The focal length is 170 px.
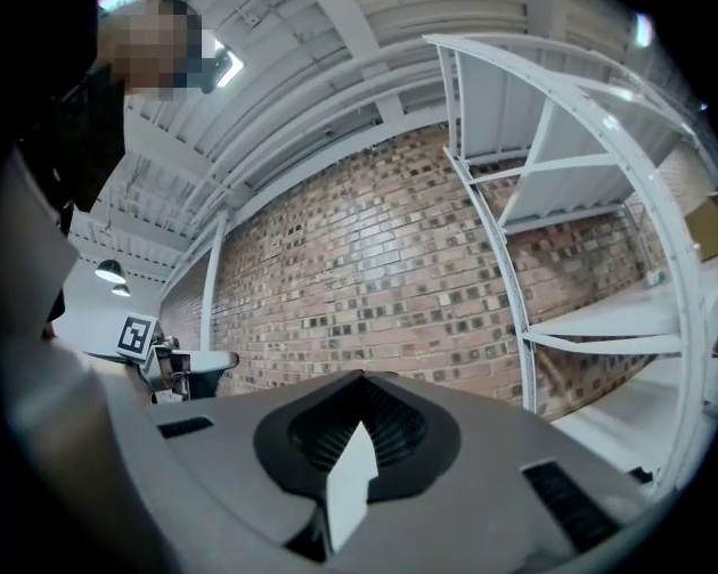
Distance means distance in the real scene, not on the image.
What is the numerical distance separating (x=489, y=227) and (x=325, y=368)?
1.008m

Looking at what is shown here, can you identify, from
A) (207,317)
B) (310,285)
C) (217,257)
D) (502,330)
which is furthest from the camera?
(217,257)

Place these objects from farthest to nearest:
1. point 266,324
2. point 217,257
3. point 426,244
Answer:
point 217,257 → point 266,324 → point 426,244

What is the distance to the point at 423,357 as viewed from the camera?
0.661m

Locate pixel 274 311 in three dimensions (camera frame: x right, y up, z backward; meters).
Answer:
(-0.565, -0.165, -1.077)

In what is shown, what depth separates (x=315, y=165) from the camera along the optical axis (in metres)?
1.232

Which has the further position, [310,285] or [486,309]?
[310,285]

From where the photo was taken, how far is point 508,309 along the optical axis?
0.551m

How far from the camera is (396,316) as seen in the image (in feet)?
2.443

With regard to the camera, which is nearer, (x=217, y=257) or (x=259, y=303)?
(x=259, y=303)

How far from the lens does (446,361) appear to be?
0.619m

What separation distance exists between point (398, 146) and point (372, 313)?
108.9 centimetres

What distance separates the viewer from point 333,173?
1.121 m

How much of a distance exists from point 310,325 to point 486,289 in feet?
2.863

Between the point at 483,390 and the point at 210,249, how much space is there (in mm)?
3036

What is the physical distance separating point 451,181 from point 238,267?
1.780 m

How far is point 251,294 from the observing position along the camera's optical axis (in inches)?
48.51

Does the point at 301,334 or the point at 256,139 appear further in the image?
the point at 256,139

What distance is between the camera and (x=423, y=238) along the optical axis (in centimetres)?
75.8

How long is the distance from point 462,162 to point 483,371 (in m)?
0.974

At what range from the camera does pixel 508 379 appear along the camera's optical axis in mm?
496

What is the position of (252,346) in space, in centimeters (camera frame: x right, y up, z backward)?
(-77.9, -44.0, -111.3)

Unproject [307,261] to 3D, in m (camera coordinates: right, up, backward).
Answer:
(-0.322, 0.158, -1.036)
